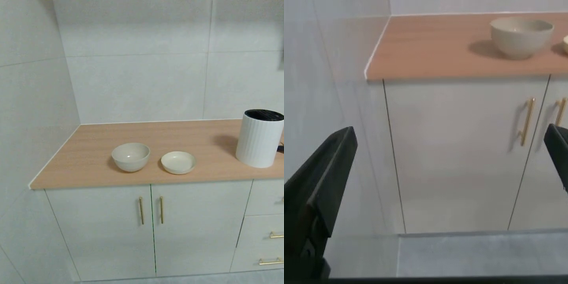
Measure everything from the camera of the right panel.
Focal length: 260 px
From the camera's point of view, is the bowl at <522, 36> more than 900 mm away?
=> no
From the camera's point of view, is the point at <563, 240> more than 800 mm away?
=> yes
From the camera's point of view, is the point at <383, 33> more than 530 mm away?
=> yes
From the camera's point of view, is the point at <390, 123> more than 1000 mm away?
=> no
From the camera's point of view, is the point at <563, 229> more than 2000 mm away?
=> no
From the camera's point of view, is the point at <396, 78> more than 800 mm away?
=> no
